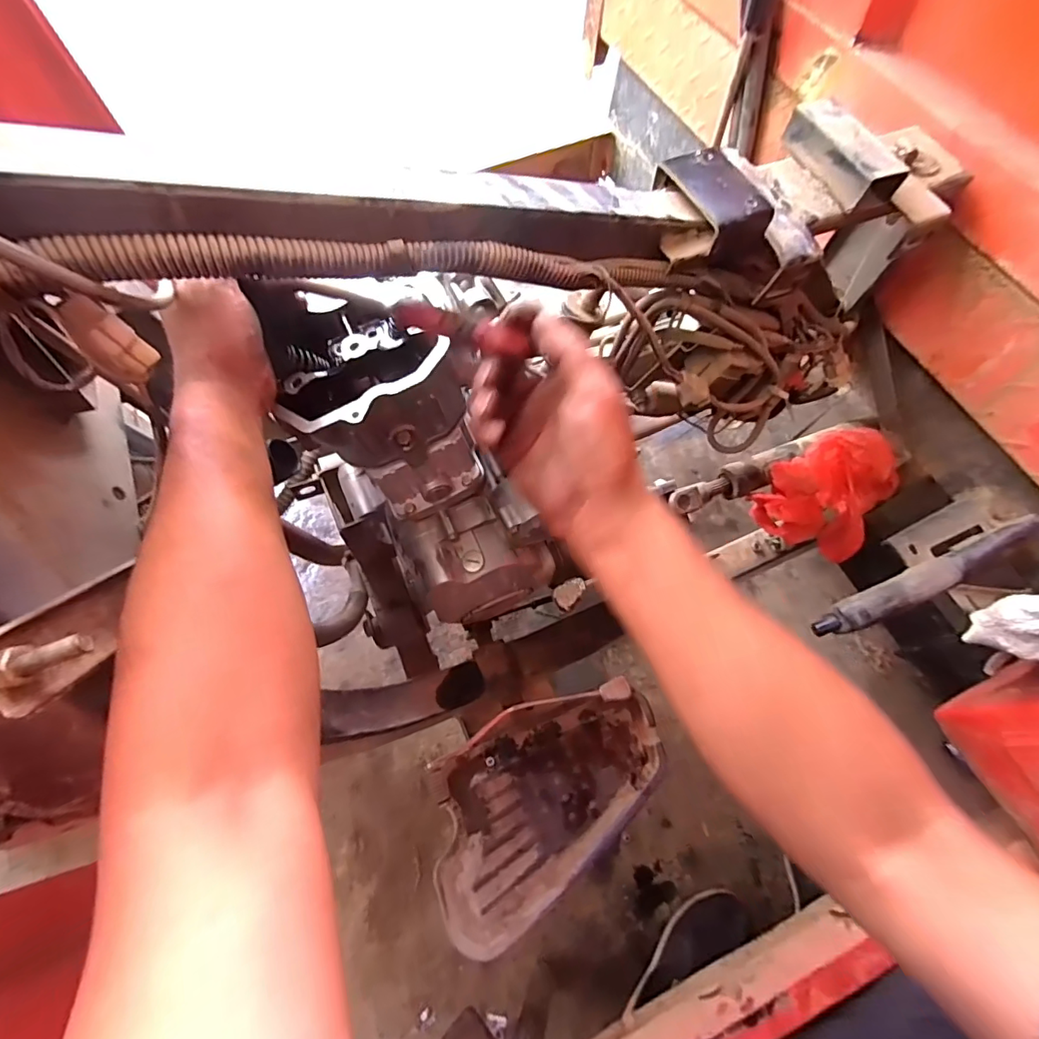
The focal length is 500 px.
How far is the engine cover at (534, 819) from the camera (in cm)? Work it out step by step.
Edges: (441, 911), (649, 702)
Real size ≈ 35.4 cm
Apparent size = √((649 - 441)² + (911 - 702)²) = 295 px
Depth = focal length · real size / apparent size = 500 · 35.4 / 295 = 60.0 cm
